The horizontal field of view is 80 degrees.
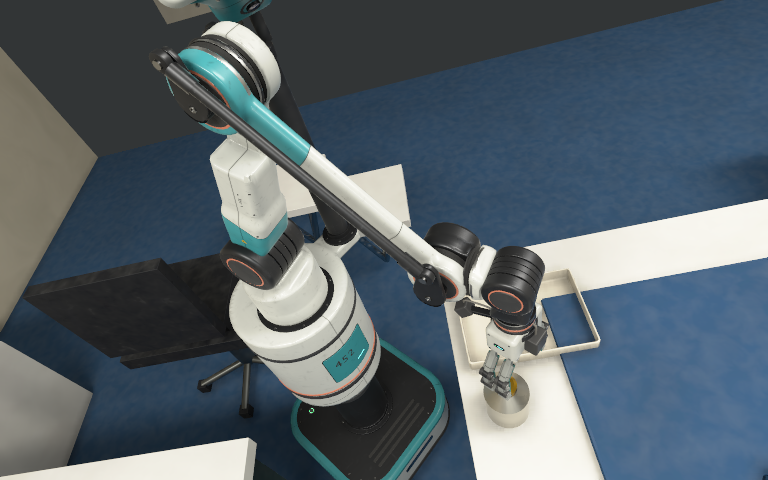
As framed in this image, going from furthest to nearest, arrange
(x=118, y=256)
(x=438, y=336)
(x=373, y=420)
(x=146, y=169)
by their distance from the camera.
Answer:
(x=146, y=169) → (x=118, y=256) → (x=438, y=336) → (x=373, y=420)

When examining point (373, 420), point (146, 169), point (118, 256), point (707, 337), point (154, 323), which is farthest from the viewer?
point (146, 169)

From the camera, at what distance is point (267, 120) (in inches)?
21.80

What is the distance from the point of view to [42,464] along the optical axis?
1.830 m

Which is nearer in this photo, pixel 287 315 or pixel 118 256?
pixel 287 315

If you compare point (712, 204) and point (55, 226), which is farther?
point (55, 226)

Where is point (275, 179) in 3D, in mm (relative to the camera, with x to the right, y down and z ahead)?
(-176, -98, 746)

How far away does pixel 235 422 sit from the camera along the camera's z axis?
188.4cm

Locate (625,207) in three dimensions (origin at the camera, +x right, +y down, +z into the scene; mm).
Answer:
(1120, -151, 2132)

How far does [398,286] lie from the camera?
2.138 metres

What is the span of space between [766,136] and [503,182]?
1.244 m

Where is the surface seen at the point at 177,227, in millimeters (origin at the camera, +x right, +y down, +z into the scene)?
(-1261, -76, 2806)

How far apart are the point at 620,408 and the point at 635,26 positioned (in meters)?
3.050

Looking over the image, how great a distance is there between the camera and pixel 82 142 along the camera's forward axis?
347.5 centimetres

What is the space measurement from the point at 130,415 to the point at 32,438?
1.123 feet

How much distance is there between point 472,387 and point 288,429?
1080 mm

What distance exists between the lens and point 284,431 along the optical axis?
1.811m

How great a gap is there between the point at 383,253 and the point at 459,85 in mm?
1541

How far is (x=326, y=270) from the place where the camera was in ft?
3.557

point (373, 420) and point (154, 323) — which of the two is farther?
point (373, 420)

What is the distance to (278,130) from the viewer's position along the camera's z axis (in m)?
0.558

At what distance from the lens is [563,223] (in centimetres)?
215.4

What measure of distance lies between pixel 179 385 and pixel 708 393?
1.975 m
